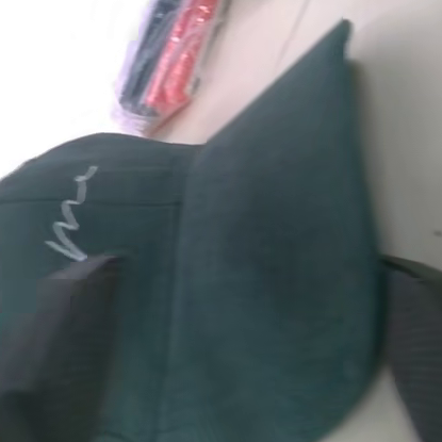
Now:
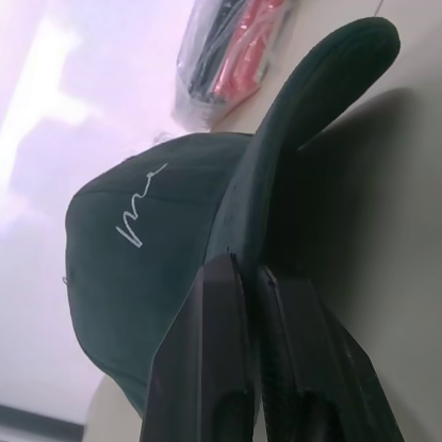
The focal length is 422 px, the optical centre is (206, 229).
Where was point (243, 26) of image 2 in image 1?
[174, 38]
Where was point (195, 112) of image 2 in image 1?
[128, 122]
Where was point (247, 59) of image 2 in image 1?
[177, 71]
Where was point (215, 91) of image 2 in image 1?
[147, 102]
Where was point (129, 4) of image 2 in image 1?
[62, 8]
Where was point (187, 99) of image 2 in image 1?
[120, 110]
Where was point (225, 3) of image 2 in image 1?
[156, 14]
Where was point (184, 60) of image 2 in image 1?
[116, 70]
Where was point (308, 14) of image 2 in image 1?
[235, 30]
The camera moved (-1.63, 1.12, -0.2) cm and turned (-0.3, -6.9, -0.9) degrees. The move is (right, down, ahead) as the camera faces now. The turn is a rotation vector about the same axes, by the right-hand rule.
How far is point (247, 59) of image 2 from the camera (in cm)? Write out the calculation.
Match in image 1: (177, 71)
Lens distortion: small
Without the rotation = (177, 71) rotated by (0.3, 6.9, 0.9) degrees = (230, 69)
Shift in x = 230 - 247 = -17 px
Pixels from centre = 230 - 206 = 24 px
Depth = (focal length * move right - pixels from centre * move ahead) / shift = (422 * (-1.63) - 24 * (-0.2)) / (-17) = (-687.86 - (-4.8)) / (-17) = -683.06 / (-17) = 40.2 cm
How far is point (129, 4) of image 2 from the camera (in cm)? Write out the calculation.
Match in image 1: (62, 8)
Lens distortion: small
Without the rotation = (62, 8) rotated by (0.3, 6.9, 0.9) degrees = (120, 11)
Shift in x = 120 - 129 = -9 px, too small to triangulate
Depth by eye ≈ 64.7 cm
